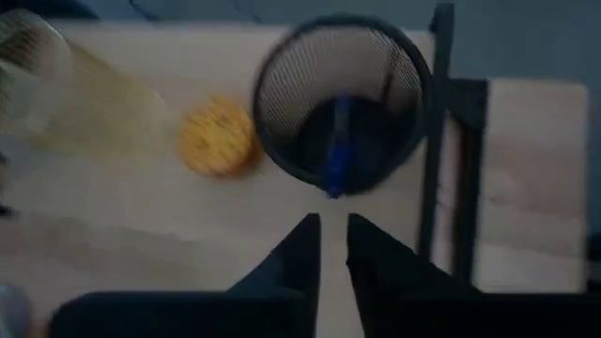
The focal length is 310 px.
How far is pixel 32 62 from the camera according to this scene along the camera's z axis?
0.202 metres

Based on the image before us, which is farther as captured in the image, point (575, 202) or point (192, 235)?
point (575, 202)

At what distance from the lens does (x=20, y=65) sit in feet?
0.661

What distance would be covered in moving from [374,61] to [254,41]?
0.132m

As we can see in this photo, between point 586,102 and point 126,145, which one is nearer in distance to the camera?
point 126,145

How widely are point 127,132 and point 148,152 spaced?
31 mm

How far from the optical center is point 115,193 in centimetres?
27.3

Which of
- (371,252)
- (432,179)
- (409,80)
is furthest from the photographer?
(432,179)

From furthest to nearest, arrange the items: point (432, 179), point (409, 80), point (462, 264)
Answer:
point (462, 264), point (432, 179), point (409, 80)

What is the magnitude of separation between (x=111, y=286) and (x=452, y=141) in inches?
19.10

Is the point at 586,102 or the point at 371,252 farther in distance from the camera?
the point at 586,102

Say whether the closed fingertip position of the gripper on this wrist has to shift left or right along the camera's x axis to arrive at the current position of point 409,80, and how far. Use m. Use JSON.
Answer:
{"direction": "right", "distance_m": 0.049}

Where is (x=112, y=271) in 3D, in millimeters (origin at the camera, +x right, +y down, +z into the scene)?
(-266, 142, 422)

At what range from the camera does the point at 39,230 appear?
452 millimetres

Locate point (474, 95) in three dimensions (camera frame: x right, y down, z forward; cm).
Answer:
(19.7, -8.6, 34.5)

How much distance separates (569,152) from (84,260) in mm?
641

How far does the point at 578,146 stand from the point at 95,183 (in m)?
0.511

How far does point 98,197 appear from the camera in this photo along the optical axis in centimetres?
27.6

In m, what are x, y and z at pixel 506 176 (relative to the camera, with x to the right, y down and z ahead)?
(0.231, 0.006, 0.340)

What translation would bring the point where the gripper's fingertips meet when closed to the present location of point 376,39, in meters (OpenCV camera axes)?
(0.029, -0.088, 0.053)

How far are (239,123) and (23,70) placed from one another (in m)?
0.146

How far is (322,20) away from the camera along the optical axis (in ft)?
0.518

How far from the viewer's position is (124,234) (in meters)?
0.267

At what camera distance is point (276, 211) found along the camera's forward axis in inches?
9.61

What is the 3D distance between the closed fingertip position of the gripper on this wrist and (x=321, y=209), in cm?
12.9

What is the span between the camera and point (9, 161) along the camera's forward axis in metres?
0.296

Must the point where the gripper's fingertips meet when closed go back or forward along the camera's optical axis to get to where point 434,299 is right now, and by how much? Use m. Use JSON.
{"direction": "back", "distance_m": 0.061}
